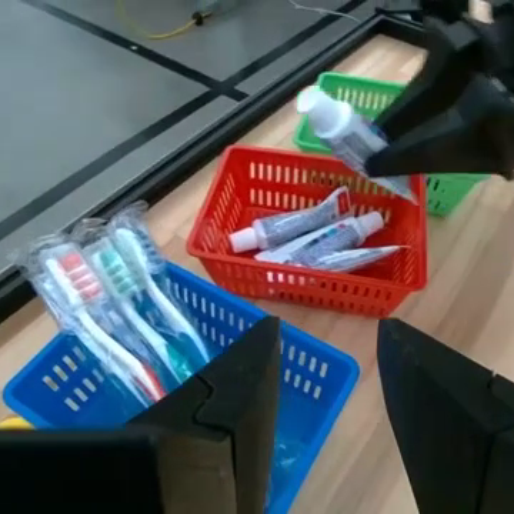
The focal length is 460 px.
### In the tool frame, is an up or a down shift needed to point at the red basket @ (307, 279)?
down

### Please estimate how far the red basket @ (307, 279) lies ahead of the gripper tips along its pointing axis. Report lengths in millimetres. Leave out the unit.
180

